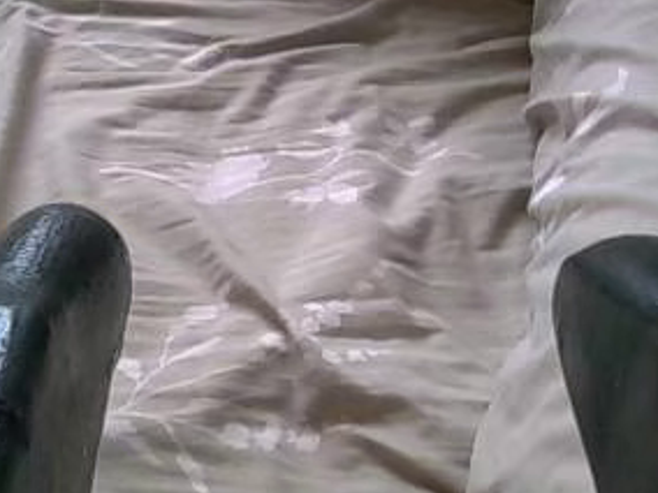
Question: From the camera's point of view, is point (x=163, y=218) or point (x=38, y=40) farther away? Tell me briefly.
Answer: Point (x=38, y=40), I'd say.

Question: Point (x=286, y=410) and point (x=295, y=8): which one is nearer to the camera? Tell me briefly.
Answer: Point (x=286, y=410), by the look of it.

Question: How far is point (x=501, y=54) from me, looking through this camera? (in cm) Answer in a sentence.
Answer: That's 72.5 centimetres.

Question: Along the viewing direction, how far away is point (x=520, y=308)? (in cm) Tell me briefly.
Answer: About 50.8 centimetres from the camera.

